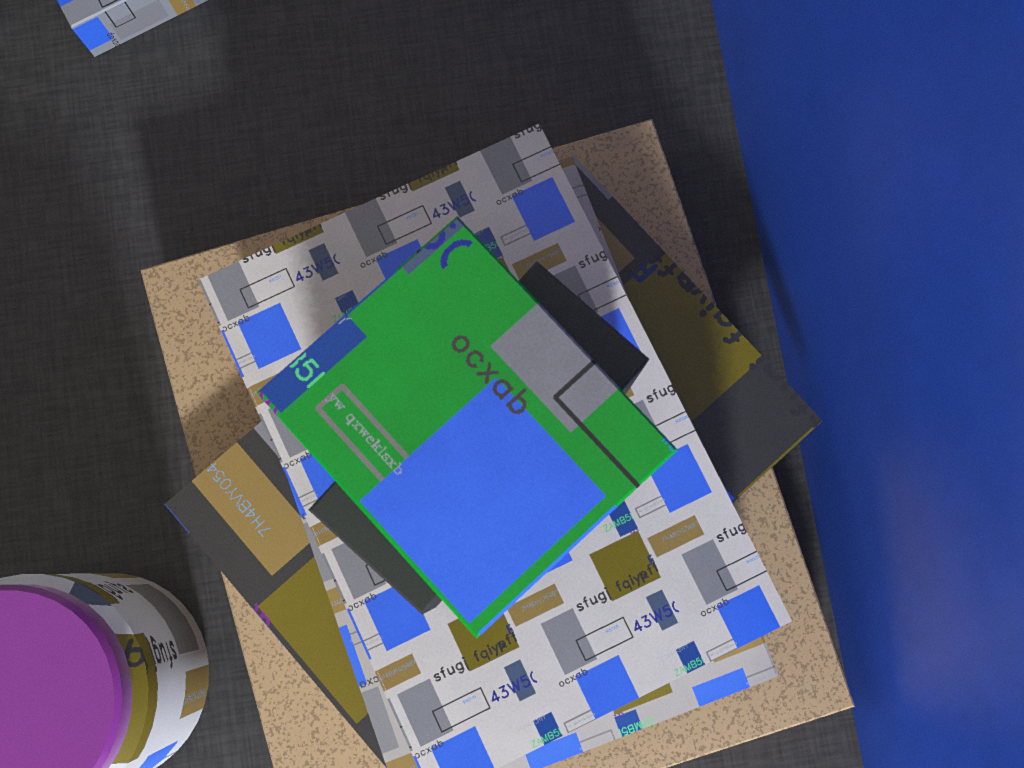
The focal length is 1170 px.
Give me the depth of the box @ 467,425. 30.7 cm
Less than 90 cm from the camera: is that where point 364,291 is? yes
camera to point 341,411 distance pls 30.7 cm
